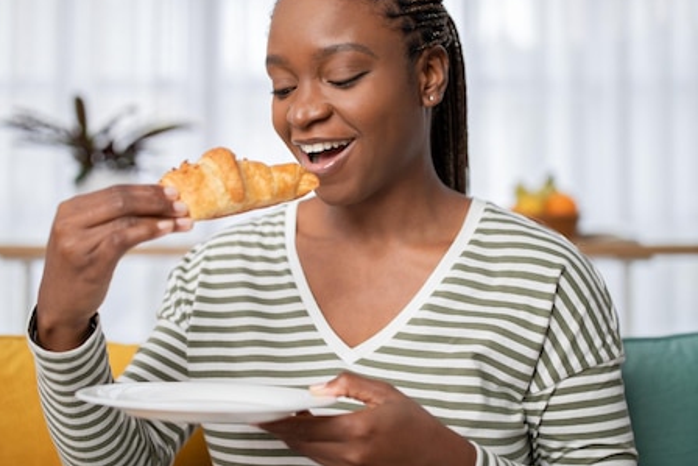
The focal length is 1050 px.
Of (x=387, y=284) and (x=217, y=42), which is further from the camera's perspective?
(x=217, y=42)

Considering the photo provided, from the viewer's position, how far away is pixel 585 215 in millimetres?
4706

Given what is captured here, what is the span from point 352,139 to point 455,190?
1.11 ft

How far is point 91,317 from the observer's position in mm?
1167

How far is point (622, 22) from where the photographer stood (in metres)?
4.68

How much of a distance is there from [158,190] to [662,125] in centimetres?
389

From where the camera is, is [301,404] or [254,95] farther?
[254,95]

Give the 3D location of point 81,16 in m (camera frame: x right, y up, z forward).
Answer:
(-1.23, 1.00, 4.82)

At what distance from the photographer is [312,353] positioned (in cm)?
132

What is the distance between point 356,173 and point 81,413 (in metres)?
0.43

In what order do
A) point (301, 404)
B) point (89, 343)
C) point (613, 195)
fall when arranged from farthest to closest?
point (613, 195), point (89, 343), point (301, 404)

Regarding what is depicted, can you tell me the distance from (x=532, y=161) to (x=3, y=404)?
11.4 ft

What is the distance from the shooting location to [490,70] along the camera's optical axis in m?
4.75

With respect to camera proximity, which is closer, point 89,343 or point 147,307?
point 89,343

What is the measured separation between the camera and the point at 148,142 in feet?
15.9

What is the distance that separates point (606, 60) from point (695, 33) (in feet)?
1.32

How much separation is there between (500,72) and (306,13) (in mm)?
3577

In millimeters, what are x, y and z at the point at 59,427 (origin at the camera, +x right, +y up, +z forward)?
(-341, -230, 1234)

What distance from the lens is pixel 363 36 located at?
1.27 metres

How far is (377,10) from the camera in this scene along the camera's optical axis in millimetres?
1291

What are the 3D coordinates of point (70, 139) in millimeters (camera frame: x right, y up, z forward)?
(-942, 316, 3536)

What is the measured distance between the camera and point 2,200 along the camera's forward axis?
4842 mm

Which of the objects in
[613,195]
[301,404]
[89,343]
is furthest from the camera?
[613,195]
